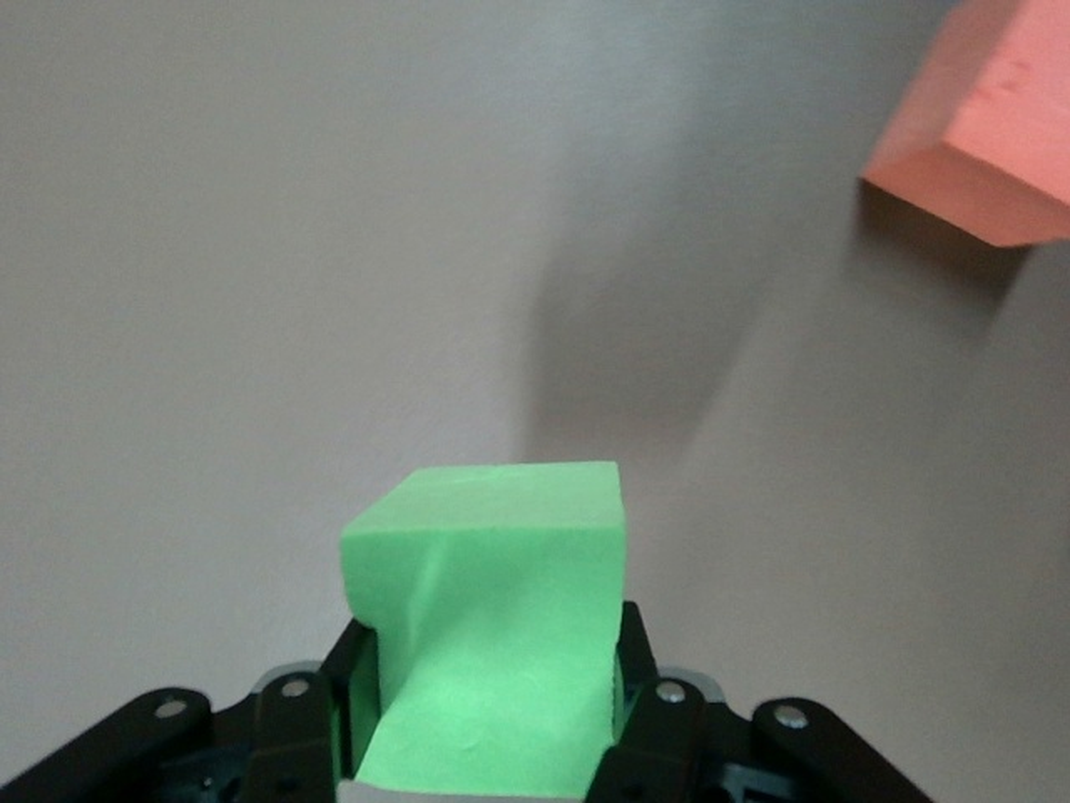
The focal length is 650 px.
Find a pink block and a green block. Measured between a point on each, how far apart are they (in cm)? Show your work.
Pink block: pixel (975, 143), depth ~ 18.3 cm
Green block: pixel (485, 569), depth ~ 12.7 cm
Offset in the image plane ~ 17.2 cm
Depth offset = 18.3 - 12.7 = 5.6 cm
Straight-line distance = sqrt(offset in the image plane**2 + depth offset**2) = sqrt(17.2**2 + 5.6**2) = 18.1 cm
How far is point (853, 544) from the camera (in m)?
0.26
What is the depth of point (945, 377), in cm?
24.9
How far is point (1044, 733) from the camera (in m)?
0.27
